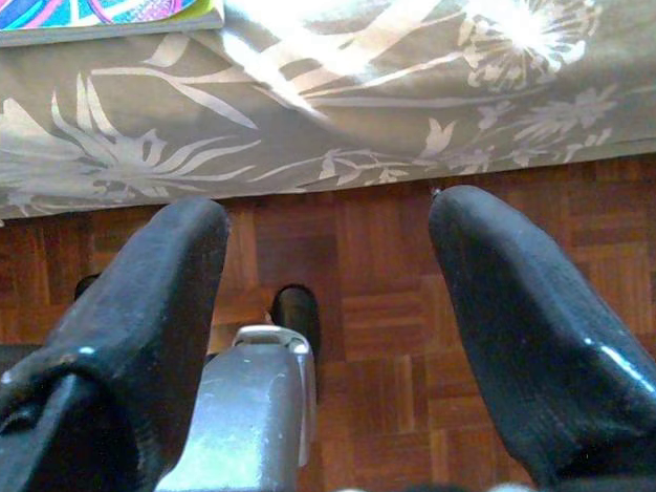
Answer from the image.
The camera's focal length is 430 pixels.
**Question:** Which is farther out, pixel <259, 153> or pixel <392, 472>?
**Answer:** Pixel <392, 472>

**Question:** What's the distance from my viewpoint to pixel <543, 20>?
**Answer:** About 0.277 metres

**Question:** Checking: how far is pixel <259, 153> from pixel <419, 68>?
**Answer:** About 0.157 metres

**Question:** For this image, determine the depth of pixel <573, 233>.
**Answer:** About 0.690 metres

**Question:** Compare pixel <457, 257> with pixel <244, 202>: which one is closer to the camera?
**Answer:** Pixel <457, 257>

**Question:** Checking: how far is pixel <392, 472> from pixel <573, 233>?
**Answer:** About 0.498 metres

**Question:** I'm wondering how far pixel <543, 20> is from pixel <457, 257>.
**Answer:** About 0.269 metres

